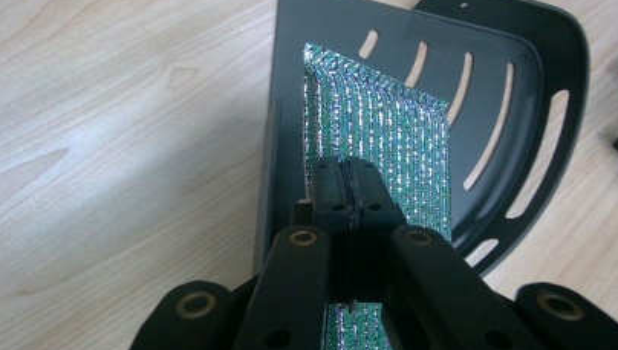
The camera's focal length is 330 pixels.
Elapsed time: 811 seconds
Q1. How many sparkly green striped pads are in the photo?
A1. There is one sparkly green striped pad.

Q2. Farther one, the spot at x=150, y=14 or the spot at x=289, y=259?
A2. The spot at x=150, y=14

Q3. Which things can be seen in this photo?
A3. A black gripper, a shiny green striped pad and a dark slotted tray on a pale wood-grain surface are in view.

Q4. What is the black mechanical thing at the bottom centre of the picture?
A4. A robot gripper

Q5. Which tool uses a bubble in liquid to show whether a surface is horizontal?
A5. A spirit level

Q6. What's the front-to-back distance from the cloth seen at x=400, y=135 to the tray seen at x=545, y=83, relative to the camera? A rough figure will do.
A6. Around 0.10 m

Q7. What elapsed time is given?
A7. The elapsed time given is 811 seconds.

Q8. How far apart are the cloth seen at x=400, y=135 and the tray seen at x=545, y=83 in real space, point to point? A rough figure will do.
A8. Around 0.19 m

